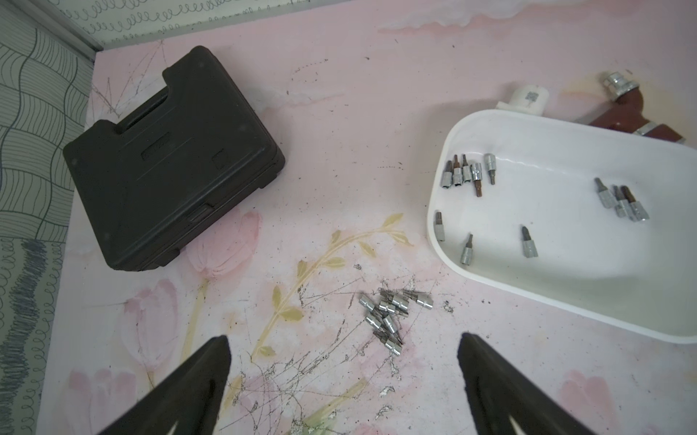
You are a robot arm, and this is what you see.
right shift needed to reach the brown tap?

yes

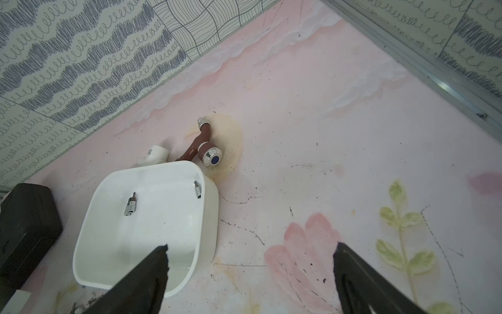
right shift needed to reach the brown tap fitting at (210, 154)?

no

